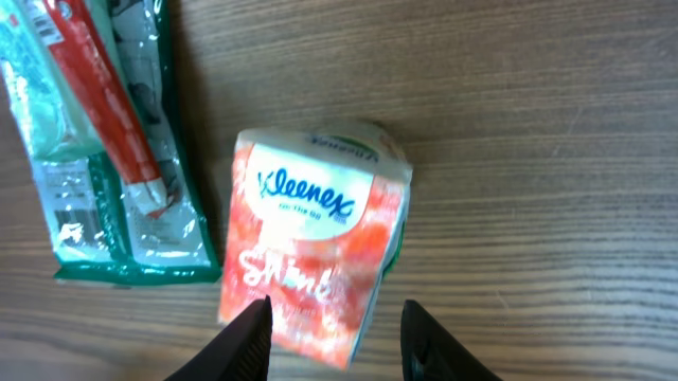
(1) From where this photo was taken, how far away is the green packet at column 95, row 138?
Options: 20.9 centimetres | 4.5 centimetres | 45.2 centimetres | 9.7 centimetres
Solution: 20.9 centimetres
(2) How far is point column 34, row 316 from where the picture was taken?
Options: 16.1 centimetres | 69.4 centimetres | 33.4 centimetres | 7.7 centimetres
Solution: 33.4 centimetres
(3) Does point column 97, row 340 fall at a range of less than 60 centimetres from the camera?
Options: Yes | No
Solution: Yes
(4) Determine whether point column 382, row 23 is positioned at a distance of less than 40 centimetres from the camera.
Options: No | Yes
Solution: Yes
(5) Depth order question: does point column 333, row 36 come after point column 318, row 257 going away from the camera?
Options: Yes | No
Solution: Yes
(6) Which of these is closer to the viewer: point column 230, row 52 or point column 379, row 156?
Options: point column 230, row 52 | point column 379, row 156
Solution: point column 379, row 156
